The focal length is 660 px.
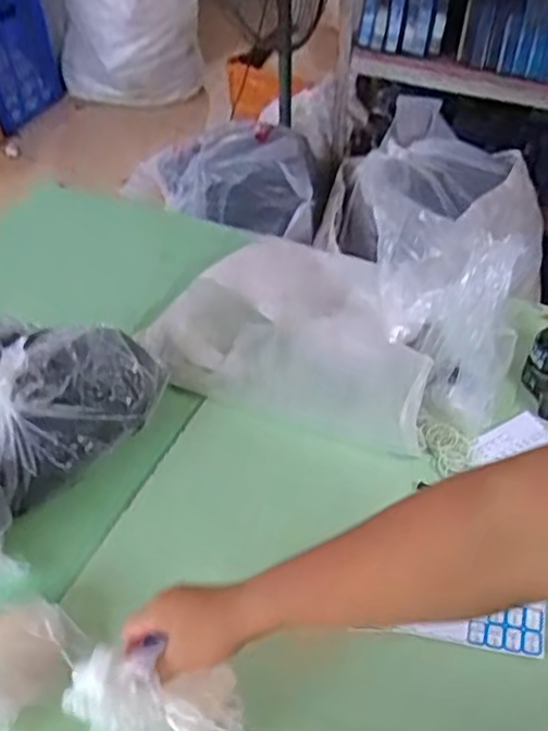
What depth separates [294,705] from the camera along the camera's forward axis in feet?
1.94

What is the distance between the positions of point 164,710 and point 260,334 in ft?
1.94

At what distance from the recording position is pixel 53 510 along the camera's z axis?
790 millimetres

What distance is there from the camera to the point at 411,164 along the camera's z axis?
5.973ft

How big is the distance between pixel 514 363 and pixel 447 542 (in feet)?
2.30

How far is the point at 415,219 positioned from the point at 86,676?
668mm

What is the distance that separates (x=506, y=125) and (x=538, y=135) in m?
0.14

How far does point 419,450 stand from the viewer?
0.84m

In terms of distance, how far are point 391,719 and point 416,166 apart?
4.822ft

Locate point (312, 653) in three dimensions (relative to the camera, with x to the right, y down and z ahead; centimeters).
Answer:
(3.8, 29.3, 62.2)

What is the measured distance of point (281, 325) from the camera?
980 millimetres

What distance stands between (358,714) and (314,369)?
1.465 ft

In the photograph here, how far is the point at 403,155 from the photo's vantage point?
6.031ft

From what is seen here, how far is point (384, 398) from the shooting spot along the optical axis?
2.807 feet

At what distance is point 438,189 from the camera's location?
1.79 metres

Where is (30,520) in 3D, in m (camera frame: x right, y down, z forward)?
(-0.278, 0.186, 0.764)

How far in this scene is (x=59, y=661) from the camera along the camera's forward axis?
0.61 metres

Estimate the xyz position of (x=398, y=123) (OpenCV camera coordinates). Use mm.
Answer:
(329, -556, 1968)
